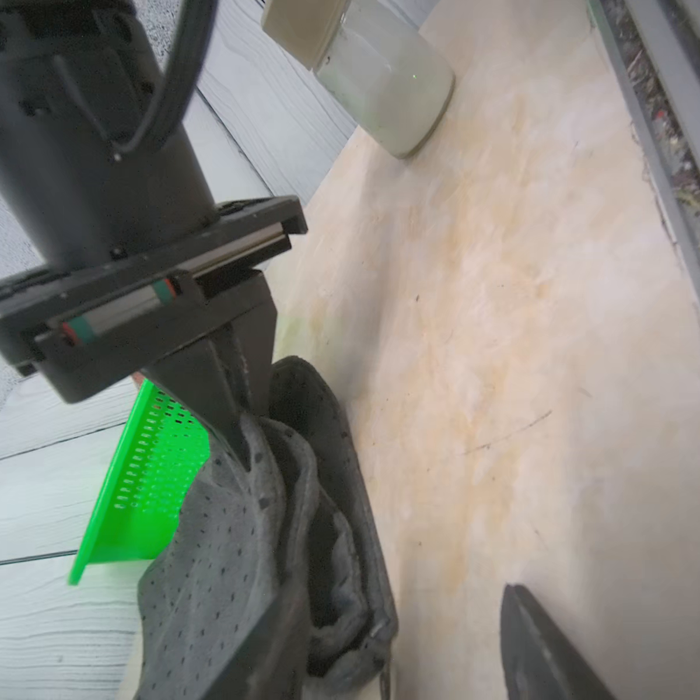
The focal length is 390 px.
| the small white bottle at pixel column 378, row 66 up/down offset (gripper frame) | 5.2 inches up. |
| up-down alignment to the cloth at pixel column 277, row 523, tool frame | 1.2 inches down. |
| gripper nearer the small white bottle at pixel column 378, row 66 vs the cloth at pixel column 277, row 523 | The cloth. |
